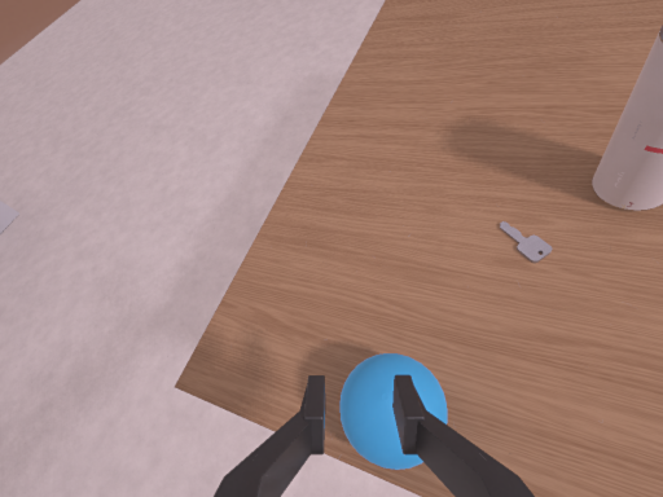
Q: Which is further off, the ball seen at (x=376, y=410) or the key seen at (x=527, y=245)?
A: The key is deeper.
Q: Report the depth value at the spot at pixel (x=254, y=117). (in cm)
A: Somewhere near 183.4 cm.
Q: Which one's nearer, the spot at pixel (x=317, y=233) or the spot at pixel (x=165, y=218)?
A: The spot at pixel (x=317, y=233) is closer to the camera.
